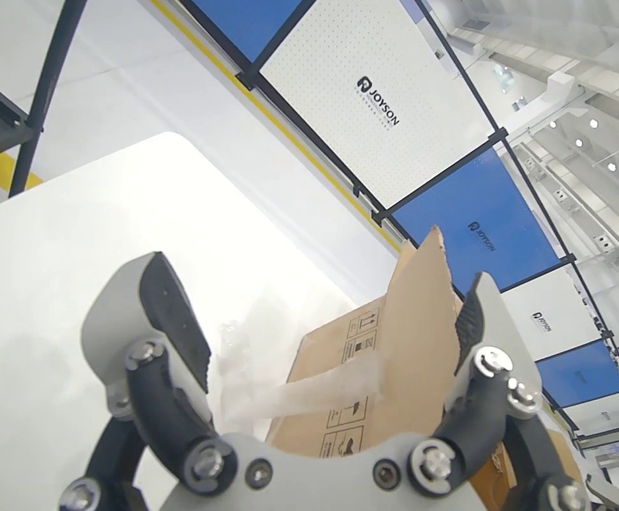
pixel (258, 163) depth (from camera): 1.79 meters
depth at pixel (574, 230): 5.80 meters
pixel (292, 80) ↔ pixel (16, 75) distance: 1.55 meters
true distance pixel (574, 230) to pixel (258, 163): 6.96 meters
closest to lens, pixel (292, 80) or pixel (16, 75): pixel (16, 75)
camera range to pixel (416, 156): 2.32 meters
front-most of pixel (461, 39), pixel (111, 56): pixel (111, 56)
